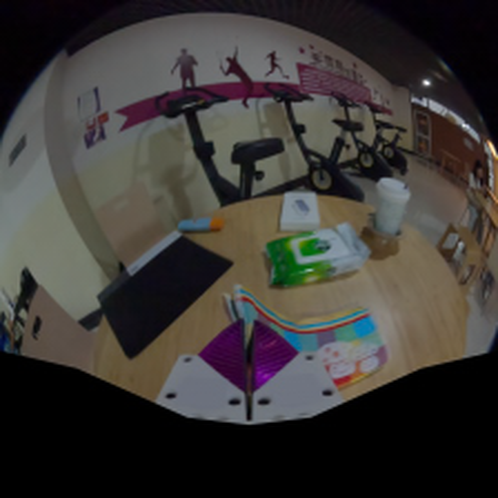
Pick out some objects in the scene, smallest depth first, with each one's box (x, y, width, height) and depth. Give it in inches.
white plastic cup: [374, 178, 37, 58]; 12.7 in
black folder: [98, 236, 135, 122]; 14.4 in
green wet wipes pack: [267, 222, 102, 65]; 14.7 in
white box: [280, 191, 40, 40]; 20.8 in
black exercise bike: [156, 87, 129, 120]; 33.3 in
wooden chair: [96, 182, 71, 85]; 42.1 in
black exercise bike: [265, 82, 100, 120]; 71.8 in
black exercise bike: [331, 91, 63, 91]; 92.6 in
black exercise bike: [362, 102, 45, 74]; 112.5 in

